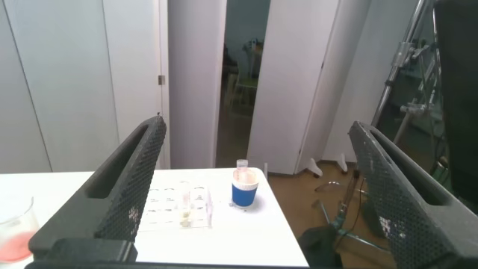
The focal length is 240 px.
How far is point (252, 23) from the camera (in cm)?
355.9
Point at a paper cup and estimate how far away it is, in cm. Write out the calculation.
Location: (244, 189)
Edges: (232, 188), (256, 188)
Apparent span = 256 - 232 = 24 px
Real span ≈ 6.2 cm
Depth = focal length * real span / apparent span = 240 * 6.2 / 24 = 62.0 cm
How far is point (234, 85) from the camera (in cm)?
337.4
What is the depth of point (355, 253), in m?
1.379
